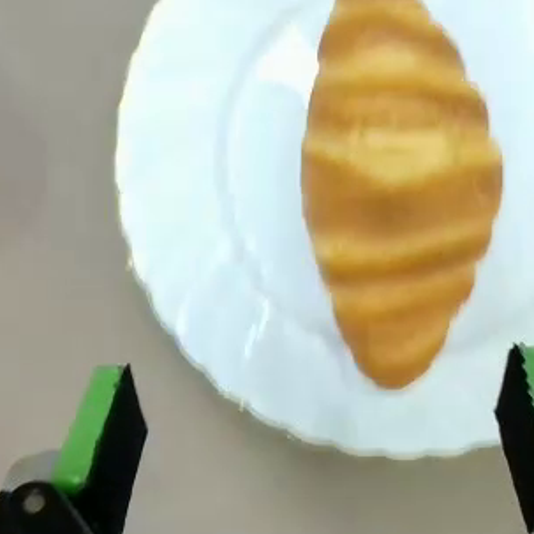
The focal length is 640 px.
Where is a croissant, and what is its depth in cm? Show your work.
Location: (400, 154)
Edge pixels: (302, 178), (501, 178)
Apparent span = 501 - 302 = 199 px
Physical span ≈ 6.6 cm
Distance = focal length * physical span / apparent span = 640 * 6.6 / 199 = 21.2 cm
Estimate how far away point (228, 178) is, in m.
0.243
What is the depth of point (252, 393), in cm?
24.4
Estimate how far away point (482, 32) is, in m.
0.224
